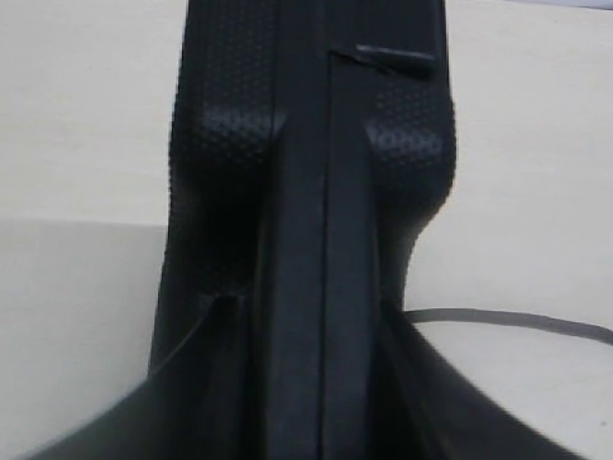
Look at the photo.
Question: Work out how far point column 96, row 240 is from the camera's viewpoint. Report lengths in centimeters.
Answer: 32.9 centimeters

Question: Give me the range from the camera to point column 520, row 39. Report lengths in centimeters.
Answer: 45.8 centimeters

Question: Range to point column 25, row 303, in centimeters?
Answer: 30.8 centimeters

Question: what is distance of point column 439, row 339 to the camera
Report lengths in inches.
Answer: 13.3 inches

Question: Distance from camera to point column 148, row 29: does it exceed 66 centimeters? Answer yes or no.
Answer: no

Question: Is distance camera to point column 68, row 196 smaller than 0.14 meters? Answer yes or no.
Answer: no

